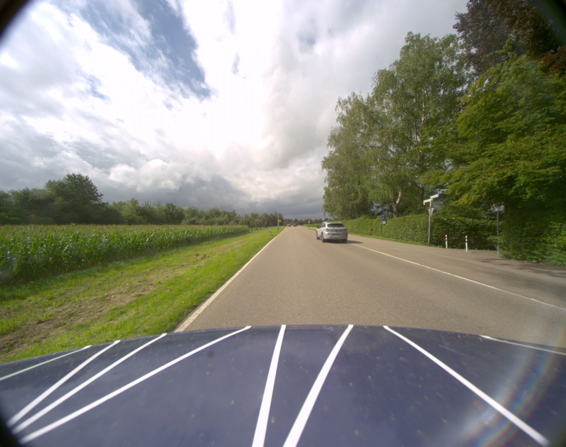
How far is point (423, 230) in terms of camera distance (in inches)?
611

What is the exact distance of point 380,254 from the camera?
411 inches

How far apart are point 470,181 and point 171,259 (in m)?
15.3

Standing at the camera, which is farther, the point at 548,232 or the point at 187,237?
the point at 187,237

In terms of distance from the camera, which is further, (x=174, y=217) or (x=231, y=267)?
(x=174, y=217)

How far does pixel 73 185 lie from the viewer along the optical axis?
145 ft

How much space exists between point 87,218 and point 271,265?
6092 cm

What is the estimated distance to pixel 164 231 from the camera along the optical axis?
16647 mm

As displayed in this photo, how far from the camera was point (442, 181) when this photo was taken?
981 cm

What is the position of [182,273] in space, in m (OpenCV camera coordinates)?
(-4.07, 1.89, 7.94)

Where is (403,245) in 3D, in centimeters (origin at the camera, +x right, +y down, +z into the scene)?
(945, 155, 1571)

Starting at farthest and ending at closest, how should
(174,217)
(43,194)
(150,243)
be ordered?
(174,217)
(43,194)
(150,243)

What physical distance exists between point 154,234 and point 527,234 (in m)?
20.4

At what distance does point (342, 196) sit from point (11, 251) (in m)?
38.5

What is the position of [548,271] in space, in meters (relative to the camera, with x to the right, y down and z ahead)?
(9.63, 1.67, 7.23)

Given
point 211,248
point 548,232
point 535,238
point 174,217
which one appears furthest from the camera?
point 174,217

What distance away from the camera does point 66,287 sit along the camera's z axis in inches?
246

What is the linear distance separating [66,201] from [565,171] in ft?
214

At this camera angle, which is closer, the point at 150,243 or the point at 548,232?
the point at 548,232

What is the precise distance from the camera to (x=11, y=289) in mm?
6272

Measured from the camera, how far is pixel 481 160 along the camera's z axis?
9497 mm

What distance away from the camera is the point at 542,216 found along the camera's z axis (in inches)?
312

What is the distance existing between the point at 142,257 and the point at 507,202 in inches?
730
